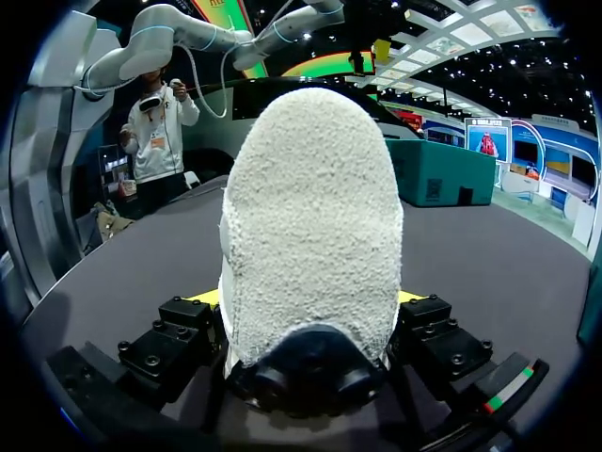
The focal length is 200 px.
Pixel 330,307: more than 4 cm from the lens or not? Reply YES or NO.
YES
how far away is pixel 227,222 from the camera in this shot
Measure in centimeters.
6.7
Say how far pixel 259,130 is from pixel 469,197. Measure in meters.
0.520
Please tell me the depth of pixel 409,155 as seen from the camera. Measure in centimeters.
38.5
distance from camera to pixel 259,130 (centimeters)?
6.6
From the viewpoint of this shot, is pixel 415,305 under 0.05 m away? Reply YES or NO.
NO
